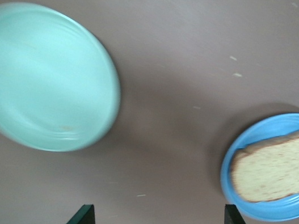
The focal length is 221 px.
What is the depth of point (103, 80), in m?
0.297
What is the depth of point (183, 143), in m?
0.340
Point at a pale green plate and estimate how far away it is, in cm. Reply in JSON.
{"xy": [44, 72], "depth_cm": 29.9}
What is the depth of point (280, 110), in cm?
32.3
